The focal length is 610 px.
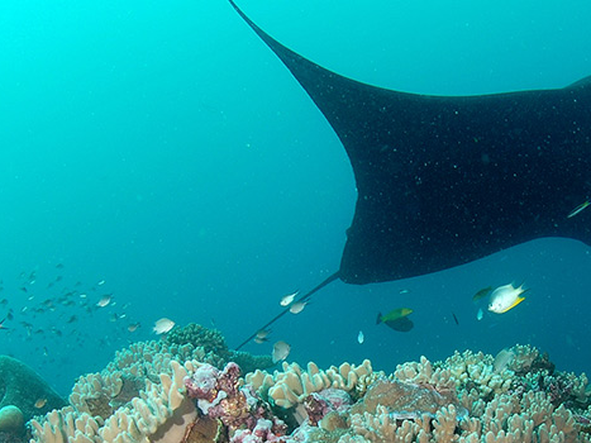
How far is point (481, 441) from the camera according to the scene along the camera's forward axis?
8.65 feet

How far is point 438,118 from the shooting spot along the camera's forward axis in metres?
5.22

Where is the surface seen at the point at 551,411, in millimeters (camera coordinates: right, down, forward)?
(1380, 1026, 3119)

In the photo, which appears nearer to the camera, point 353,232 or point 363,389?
point 363,389

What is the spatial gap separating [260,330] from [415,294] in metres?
53.9

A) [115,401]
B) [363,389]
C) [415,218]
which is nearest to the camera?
[363,389]

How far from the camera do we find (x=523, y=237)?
6.26 metres

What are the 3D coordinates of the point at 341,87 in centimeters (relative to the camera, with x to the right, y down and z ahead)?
(40, -111, 508)

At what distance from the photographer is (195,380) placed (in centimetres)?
293

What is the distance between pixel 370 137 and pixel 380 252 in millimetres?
1258

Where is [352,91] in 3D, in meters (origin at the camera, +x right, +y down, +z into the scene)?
(0.50, -1.09, 5.11)

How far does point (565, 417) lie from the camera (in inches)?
116

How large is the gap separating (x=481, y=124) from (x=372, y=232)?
4.98 ft

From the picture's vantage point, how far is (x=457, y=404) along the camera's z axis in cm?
309

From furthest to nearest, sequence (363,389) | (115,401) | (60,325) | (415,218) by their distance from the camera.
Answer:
1. (60,325)
2. (415,218)
3. (115,401)
4. (363,389)

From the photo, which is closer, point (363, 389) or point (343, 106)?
point (363, 389)

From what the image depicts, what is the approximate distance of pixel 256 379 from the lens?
11.9 ft

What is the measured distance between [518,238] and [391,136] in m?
1.99

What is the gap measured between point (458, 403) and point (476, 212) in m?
3.05

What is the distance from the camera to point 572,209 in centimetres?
596

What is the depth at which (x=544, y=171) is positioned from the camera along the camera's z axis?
549 cm

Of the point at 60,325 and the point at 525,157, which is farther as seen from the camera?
the point at 60,325

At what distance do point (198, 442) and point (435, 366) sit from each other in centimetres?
198
